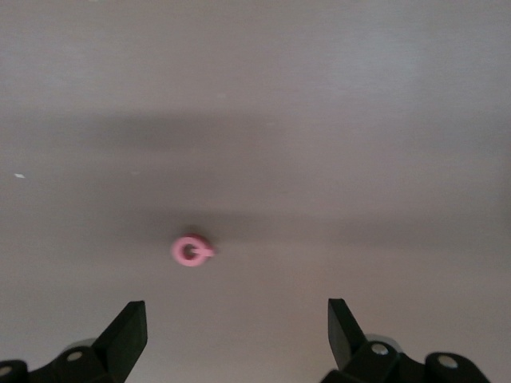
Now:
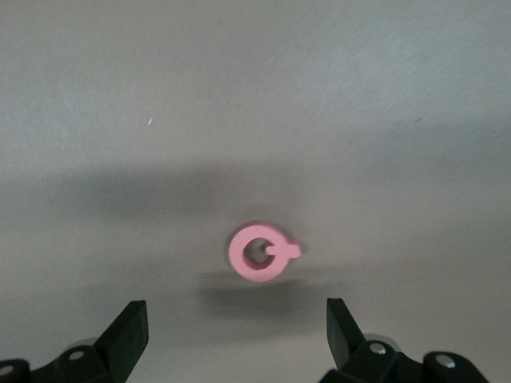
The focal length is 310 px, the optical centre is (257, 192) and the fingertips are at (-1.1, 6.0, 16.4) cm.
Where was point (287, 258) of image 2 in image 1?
[206, 256]
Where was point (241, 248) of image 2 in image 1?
[178, 247]
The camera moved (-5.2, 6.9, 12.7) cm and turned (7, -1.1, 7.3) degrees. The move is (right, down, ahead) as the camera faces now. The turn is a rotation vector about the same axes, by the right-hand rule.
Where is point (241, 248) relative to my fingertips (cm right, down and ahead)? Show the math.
Same point in image 1: (178, 247)
Lens distortion: small
Corrected for the turn = (178, 247) rotated by (-7, 1.1, -7.3) degrees = (192, 296)
Shift in x = 192 − 241 = -49 px
Pixels from centre = 192 − 257 = -65 px
Depth = (focal length × move right − pixels from centre × move ahead) / shift = (310 × (-5.2) − (-65) × 12.7) / (-49) = (-1612 − (-825.5)) / (-49) = -786.5 / (-49) = 16.1 cm
Right of the camera = (x − centre x) × depth / focal length = (241 − 257) × 16.1 / 310 = -0.8 cm
Down from the camera = (y − centre y) × depth / focal length = (248 − 192) × 16.1 / 310 = 2.9 cm
Offset = (right, down, depth) − fingertips = (-0.8, 2.9, 16.1) − (-1.1, 6.0, 16.4) = (0.3, -3.1, -0.3) cm
Is that point where the fingertips would close? no
